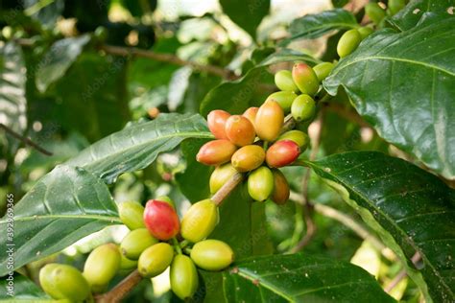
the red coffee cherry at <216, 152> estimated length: 0.015 m
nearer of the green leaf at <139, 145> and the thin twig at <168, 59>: the green leaf
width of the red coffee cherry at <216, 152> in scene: 0.009 m
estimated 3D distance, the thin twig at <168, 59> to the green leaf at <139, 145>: 0.227 m
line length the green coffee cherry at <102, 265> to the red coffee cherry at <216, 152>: 0.060 m
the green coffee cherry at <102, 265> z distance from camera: 0.266 m
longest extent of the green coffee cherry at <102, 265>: 0.015 m
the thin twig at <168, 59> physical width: 0.006 m
